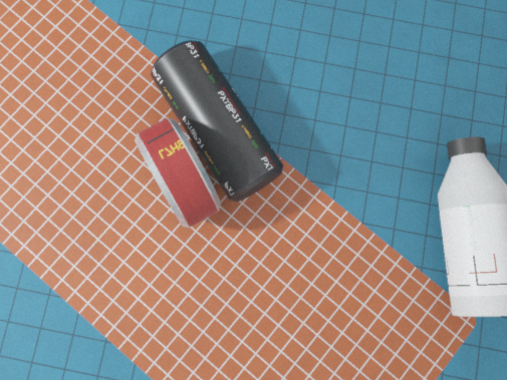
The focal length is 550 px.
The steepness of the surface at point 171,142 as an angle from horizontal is 19°.
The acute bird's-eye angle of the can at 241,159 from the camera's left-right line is 57°.
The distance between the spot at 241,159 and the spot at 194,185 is 5 cm.
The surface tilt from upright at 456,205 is 36°.
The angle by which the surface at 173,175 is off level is 12°.
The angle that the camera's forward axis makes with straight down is 10°.
